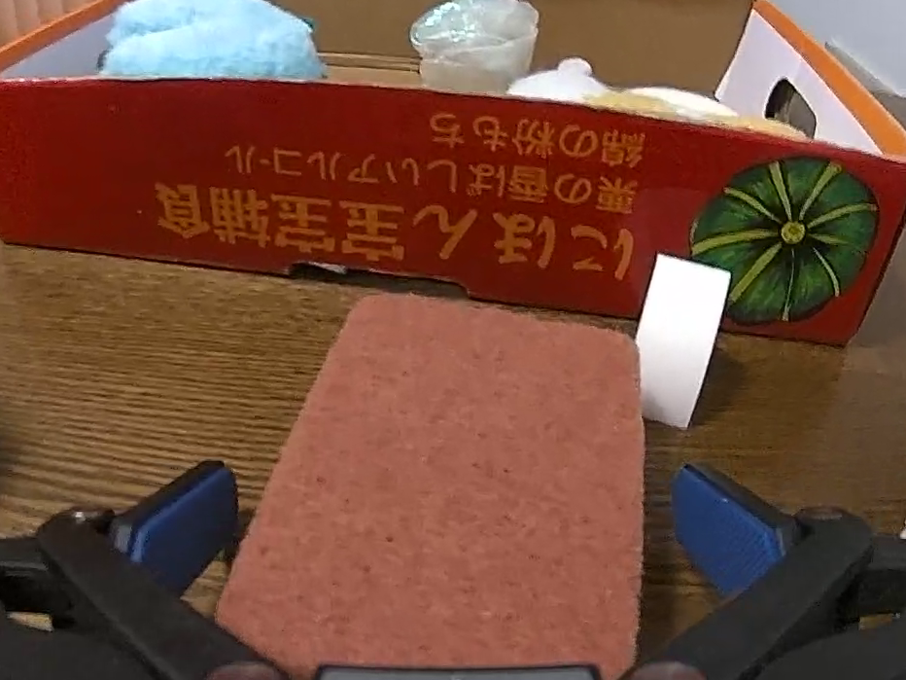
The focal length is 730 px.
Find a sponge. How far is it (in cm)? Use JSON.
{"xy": [448, 513], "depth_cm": 12.5}
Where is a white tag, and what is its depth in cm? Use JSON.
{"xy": [686, 297], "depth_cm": 18.1}
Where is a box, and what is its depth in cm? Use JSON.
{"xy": [551, 205], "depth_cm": 20.3}
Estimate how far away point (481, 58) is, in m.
0.321
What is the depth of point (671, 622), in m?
0.140
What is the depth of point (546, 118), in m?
0.187
